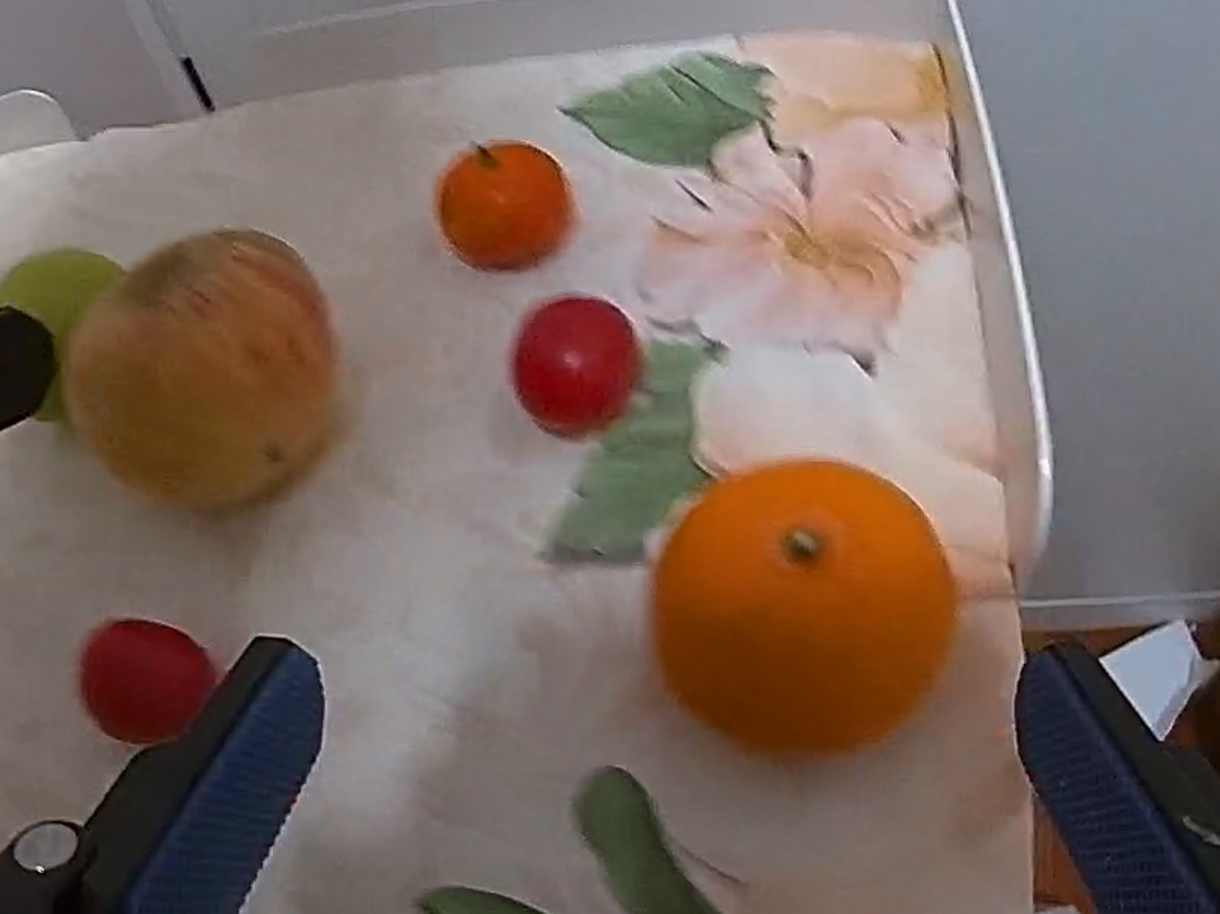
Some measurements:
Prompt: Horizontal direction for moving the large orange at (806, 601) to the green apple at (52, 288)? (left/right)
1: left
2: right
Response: 1

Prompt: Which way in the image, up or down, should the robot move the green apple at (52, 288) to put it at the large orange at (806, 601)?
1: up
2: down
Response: 2

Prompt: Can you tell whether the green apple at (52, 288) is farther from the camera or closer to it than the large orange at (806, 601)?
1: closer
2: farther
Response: 2

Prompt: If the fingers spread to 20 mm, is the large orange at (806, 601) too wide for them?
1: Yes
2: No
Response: 1

